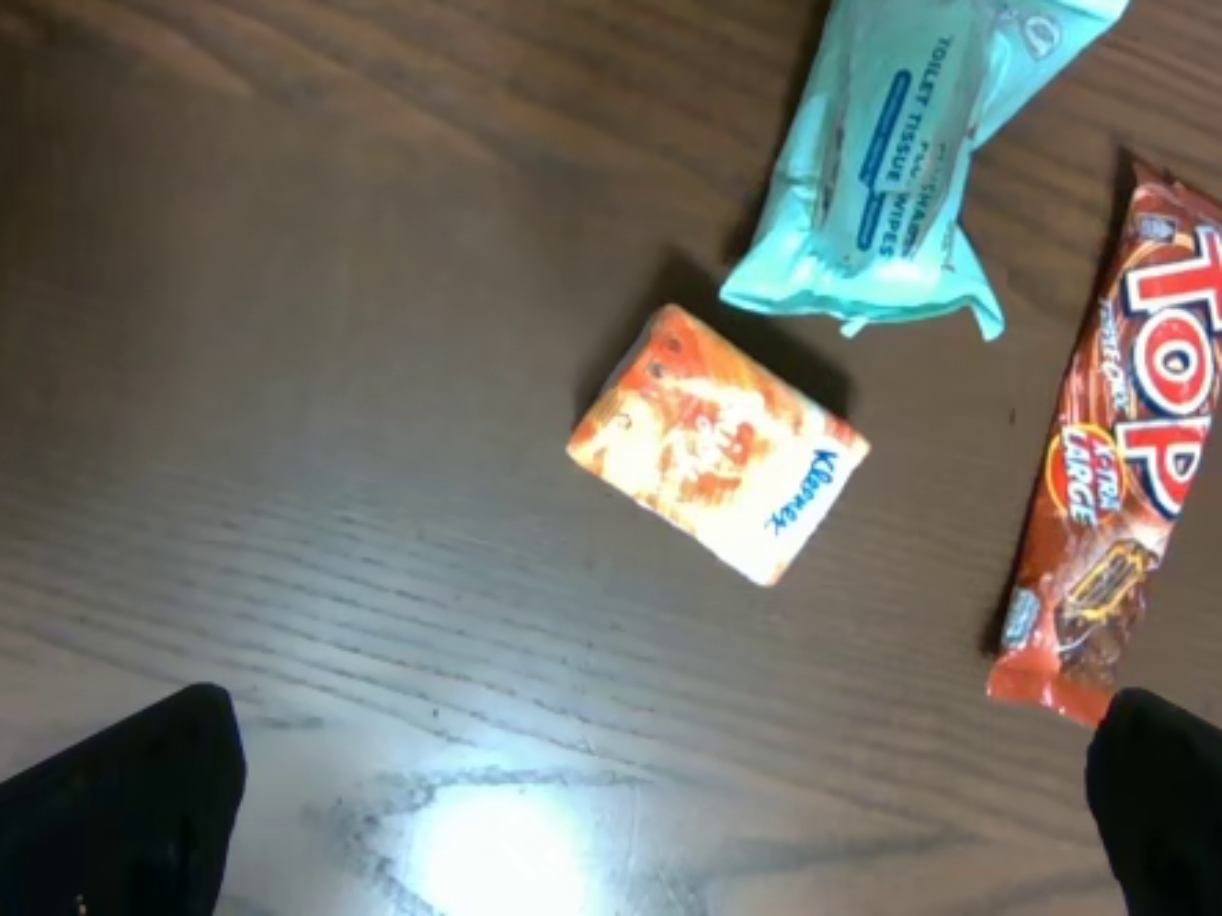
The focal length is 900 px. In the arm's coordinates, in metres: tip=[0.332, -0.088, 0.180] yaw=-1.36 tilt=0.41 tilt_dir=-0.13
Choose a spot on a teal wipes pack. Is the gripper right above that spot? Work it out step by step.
Teal wipes pack: pixel (964, 20)
Going straight down, the gripper lands at: (570, 486)
Error right in the picture ~ 0.102 m
Error up in the picture ~ 0.132 m
Picture right, in the arm's axes = (cos(yaw), sin(yaw)) = (cos(-1.36), sin(-1.36)) = (0.209, -0.978)
Picture up, in the arm's axes = (-sin(yaw), cos(yaw)) = (0.978, 0.209)
Move = error right * picture right + error up * picture up = 0.102 * (0.209, -0.978) + 0.132 * (0.978, 0.209) = (0.150, -0.072) m
Target = tip + move = (0.332, -0.088) + (0.150, -0.072) = (0.482, -0.160) m
Length of the move = sqrt(0.150**2 + (-0.072)**2) = 0.166 m
Lined up (within 0.02 m)? 0.166 >= 0.02, so no
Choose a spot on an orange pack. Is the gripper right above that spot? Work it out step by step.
Orange pack: pixel (704, 437)
Going straight down, the gripper lands at: (570, 486)
Error right in the picture ~ 0.037 m
Error up in the picture ~ 0.018 m
Picture right, in the arm's axes = (cos(yaw), sin(yaw)) = (cos(-1.36), sin(-1.36)) = (0.209, -0.978)
Picture up, in the arm's axes = (-sin(yaw), cos(yaw)) = (0.978, 0.209)
Move = error right * picture right + error up * picture up = 0.037 * (0.209, -0.978) + 0.018 * (0.978, 0.209) = (0.025, -0.032) m
Target = tip + move = (0.332, -0.088) + (0.025, -0.032) = (0.357, -0.120) m
Length of the move = sqrt(0.025**2 + (-0.032)**2) = 0.041 m
Lined up (within 0.02 m)? 0.041 >= 0.02, so no
